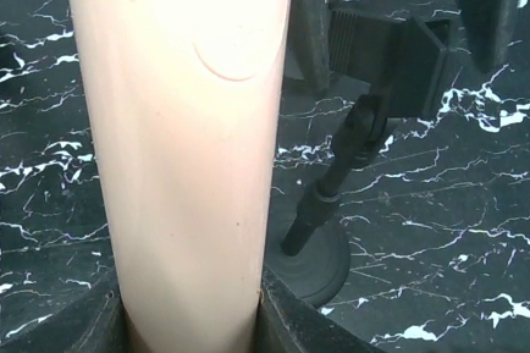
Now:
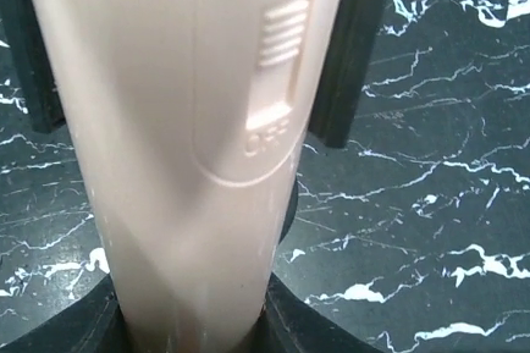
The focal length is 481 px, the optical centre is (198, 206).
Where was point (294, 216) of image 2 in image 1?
[352, 269]
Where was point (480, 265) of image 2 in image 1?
[510, 310]
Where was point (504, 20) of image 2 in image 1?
[499, 127]
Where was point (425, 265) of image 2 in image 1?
[466, 310]
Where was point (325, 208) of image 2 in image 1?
[380, 265]
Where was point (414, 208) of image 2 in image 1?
[451, 265]
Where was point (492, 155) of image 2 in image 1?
[506, 224]
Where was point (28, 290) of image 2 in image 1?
hidden
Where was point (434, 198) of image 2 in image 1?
[465, 257]
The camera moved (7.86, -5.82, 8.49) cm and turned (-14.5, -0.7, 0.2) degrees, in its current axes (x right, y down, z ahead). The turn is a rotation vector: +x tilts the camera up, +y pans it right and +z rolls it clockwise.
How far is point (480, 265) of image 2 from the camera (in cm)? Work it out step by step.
In image 1: (510, 310)
Lens distortion: small
With the camera's turn undone = (510, 310) rotated by (14.5, 0.7, -0.2) degrees = (512, 186)
Shift in y = 186 - 265 = -79 px
Pixels from centre = 186 - 206 = -20 px
Depth = (focal length * move down - pixels from centre * move ahead) / shift = (481 * (-5.82) - (-20) * 8.49) / (-79) = (-2799.42 - (-169.8)) / (-79) = -2629.62 / (-79) = 33.3 cm
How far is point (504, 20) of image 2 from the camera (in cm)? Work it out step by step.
In image 1: (499, 127)
Lens distortion: too large to triangulate
Depth by eye ≈ 35.9 cm
